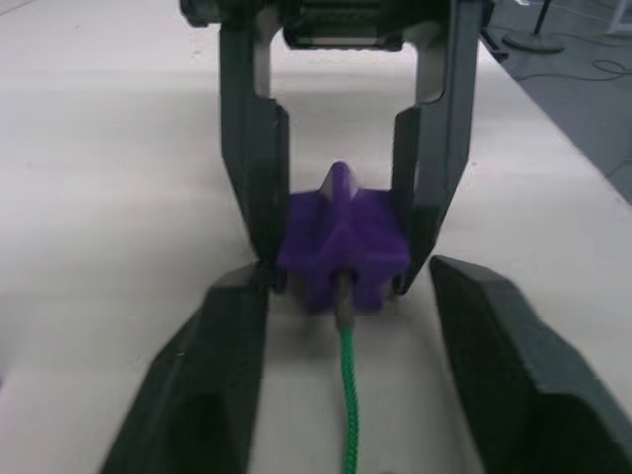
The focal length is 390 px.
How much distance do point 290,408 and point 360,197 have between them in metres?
0.056

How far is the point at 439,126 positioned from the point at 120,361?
0.098 meters

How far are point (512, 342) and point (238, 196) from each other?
0.069m

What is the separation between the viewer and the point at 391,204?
0.345 ft

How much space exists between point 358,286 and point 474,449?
0.044m

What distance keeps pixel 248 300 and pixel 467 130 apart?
6.4cm

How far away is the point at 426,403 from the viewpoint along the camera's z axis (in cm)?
9.0

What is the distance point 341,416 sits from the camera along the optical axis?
88 millimetres

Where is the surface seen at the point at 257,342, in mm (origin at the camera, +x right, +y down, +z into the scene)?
(-11, 20, 74)

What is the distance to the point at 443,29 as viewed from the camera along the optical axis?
0.296 feet

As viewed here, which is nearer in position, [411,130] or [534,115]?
[411,130]

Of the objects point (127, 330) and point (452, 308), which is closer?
point (452, 308)

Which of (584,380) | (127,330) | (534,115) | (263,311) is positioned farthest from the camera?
(534,115)

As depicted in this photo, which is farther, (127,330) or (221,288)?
(127,330)

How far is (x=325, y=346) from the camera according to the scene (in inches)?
3.98

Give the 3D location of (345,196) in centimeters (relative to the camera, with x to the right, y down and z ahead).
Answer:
(0.7, -1.0, 9.6)

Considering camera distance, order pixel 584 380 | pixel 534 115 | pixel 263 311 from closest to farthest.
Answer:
1. pixel 584 380
2. pixel 263 311
3. pixel 534 115

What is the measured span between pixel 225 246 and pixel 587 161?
15.9 centimetres

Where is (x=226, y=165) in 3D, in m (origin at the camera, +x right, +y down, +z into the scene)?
(-0.022, -0.018, 0.098)

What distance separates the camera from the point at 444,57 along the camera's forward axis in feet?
0.293

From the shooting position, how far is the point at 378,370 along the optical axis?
0.316 feet

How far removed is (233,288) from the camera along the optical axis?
0.240ft

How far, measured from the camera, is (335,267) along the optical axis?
0.095 meters
